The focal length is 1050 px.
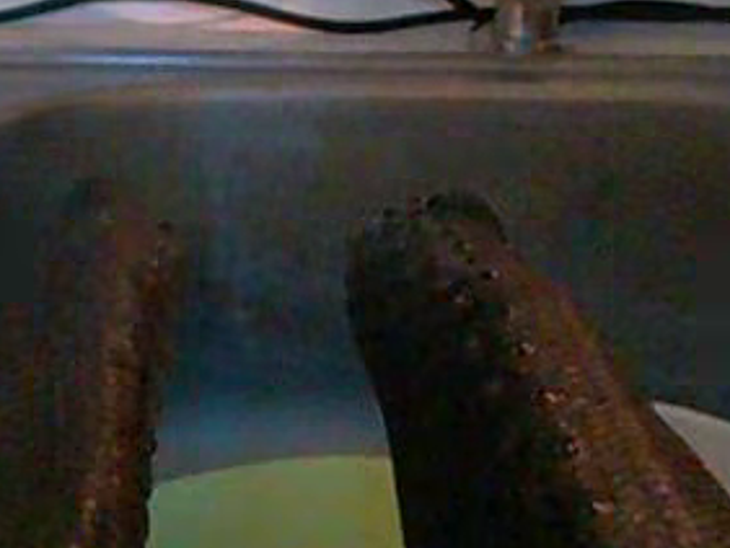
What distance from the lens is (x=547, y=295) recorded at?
8.1 cm

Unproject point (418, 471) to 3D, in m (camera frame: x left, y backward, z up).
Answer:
(-0.004, -0.086, -0.015)

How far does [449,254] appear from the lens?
0.088m

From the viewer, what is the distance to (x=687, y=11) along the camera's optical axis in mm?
513

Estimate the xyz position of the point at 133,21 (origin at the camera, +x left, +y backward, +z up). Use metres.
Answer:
(0.110, -0.479, 0.120)

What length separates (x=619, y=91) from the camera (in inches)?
17.26

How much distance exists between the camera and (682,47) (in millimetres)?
487

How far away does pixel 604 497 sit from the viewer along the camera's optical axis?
2.63 inches

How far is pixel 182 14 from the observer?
48.1 cm

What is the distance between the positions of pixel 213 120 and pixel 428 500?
347 millimetres

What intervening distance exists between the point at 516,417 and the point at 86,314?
0.100 ft

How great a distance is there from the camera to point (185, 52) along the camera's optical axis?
17.00 inches

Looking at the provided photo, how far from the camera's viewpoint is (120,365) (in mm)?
70

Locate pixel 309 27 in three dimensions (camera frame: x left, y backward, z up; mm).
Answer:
(26, -482, 116)
